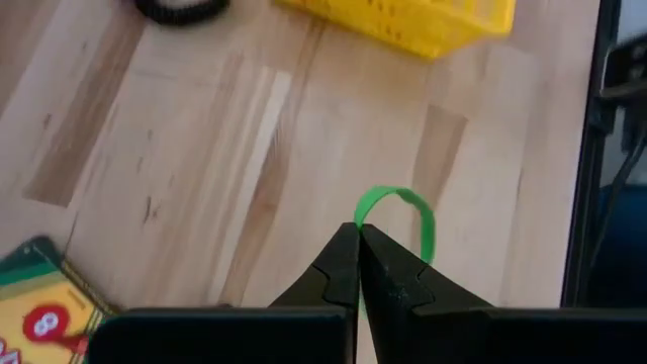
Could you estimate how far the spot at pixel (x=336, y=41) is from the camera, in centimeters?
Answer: I'd estimate 21.4 centimeters.
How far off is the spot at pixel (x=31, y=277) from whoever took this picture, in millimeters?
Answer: About 151 millimeters.
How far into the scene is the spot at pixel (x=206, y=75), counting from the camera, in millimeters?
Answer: I'd estimate 191 millimeters.
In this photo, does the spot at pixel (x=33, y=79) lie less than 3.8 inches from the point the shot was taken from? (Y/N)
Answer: N
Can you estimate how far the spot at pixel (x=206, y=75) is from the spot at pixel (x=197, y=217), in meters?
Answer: My estimate is 0.083 meters.
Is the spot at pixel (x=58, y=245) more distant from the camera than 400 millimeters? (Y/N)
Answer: N
